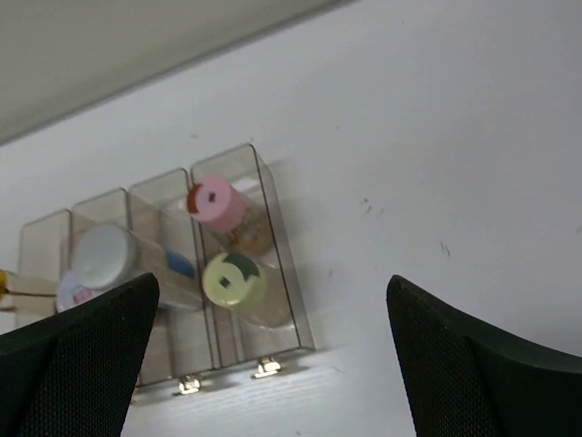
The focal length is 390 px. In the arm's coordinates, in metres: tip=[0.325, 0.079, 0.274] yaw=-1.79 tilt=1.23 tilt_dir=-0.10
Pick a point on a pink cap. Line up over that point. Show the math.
Pink cap: pixel (215, 201)
Where the gripper would land: (366, 340)
Offset right in the picture ≈ -0.114 m
Offset up in the picture ≈ 0.116 m
Picture right, in the arm's axes = (cos(yaw), sin(yaw)) = (cos(-1.79), sin(-1.79)) = (-0.217, -0.976)
Picture up, in the arm's axes = (-sin(yaw), cos(yaw)) = (0.976, -0.217)
Move = offset right × picture right + offset up × picture up = -0.114 × (-0.217, -0.976) + 0.116 × (0.976, -0.217) = (0.138, 0.086) m
New position = tip + move = (0.325, 0.079) + (0.138, 0.086) = (0.463, 0.165) m
Distance to move = √(0.138² + 0.086²) = 0.163 m
Lined up before the move (within 0.02 m)? 0.163 ≥ 0.02, so no
